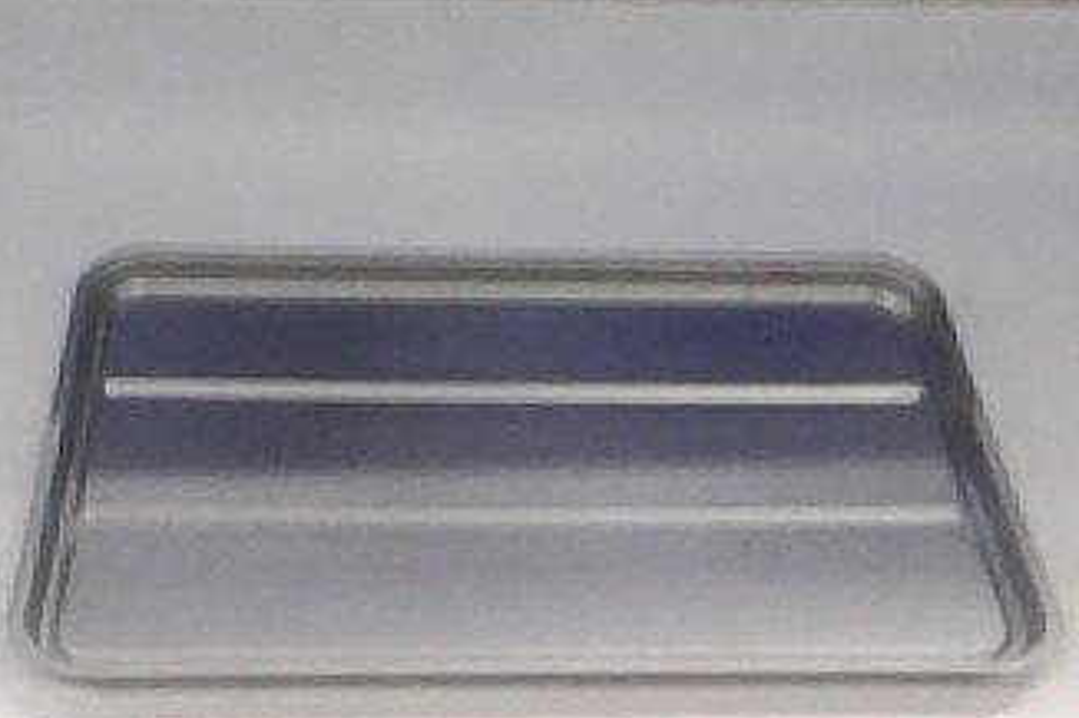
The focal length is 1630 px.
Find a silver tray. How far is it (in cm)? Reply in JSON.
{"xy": [335, 468], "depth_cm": 40.4}
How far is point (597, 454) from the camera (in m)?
0.41
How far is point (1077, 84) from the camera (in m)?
0.55
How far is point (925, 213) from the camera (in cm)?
49.1
